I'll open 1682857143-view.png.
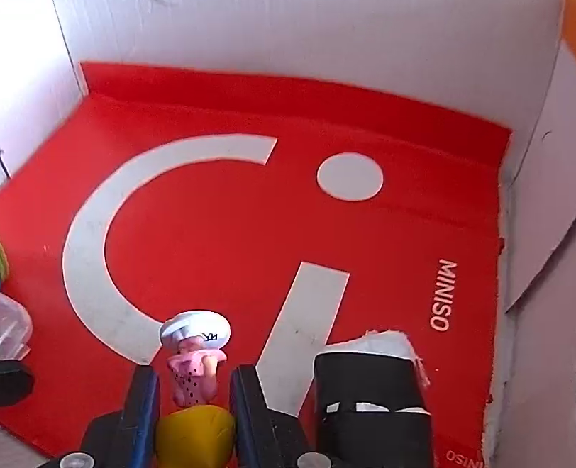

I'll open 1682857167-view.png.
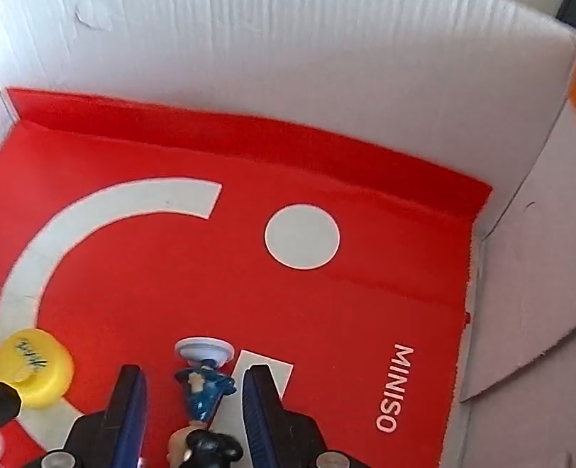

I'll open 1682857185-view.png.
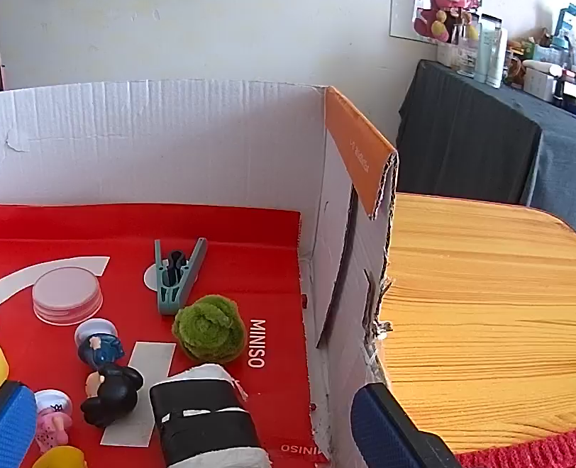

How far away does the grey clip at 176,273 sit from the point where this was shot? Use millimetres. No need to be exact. The distance between the camera and the grey clip at 176,273 comes out to 238 mm.
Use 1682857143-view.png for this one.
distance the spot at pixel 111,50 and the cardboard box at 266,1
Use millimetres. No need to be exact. Taking depth into account, the spot at pixel 111,50 and the cardboard box at 266,1 are 104 mm apart.
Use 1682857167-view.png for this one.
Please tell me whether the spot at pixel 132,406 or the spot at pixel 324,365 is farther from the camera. Checking the spot at pixel 132,406 against the spot at pixel 324,365, the farther from the camera turns out to be the spot at pixel 324,365.
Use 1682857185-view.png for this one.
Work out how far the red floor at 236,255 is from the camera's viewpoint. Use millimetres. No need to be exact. The red floor at 236,255 lies at roughly 270 mm from the camera.
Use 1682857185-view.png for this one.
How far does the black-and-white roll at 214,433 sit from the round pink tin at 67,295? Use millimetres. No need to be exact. Measured in 3D, the distance from the round pink tin at 67,295 to the black-and-white roll at 214,433 is 127 mm.
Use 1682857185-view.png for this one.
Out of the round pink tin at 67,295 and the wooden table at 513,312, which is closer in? Of the wooden table at 513,312 and the round pink tin at 67,295, the one nearer the lens is the round pink tin.
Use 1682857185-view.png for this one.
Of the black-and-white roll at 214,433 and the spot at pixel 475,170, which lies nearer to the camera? Looking at the black-and-white roll at 214,433 and the spot at pixel 475,170, the camera sits closer to the black-and-white roll at 214,433.
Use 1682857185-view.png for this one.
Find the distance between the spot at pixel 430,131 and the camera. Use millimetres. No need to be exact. The distance between the lens and the spot at pixel 430,131 is 1106 mm.
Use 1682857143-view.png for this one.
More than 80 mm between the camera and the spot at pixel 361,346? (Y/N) Y
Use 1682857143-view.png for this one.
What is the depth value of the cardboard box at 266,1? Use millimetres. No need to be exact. The camera is separated from the cardboard box at 266,1 by 196 mm.
